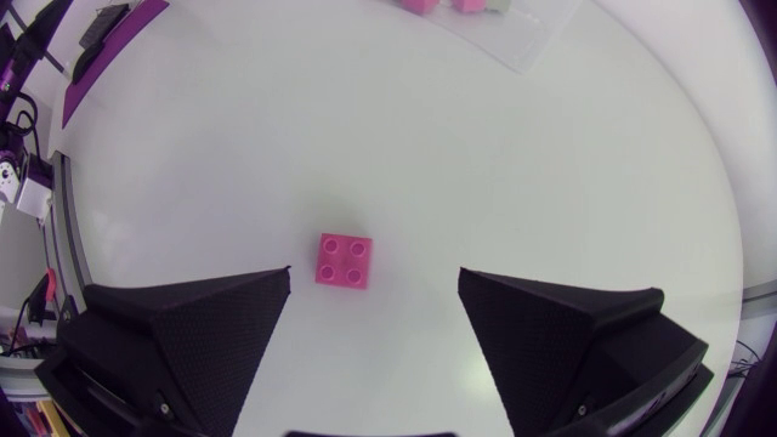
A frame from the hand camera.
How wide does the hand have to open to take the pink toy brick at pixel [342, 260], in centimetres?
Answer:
Somewhere near 3.0 cm.
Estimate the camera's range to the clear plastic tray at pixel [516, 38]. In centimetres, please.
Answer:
About 23.9 cm.
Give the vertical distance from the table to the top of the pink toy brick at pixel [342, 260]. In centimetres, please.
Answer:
Its top is 2.0 cm up.
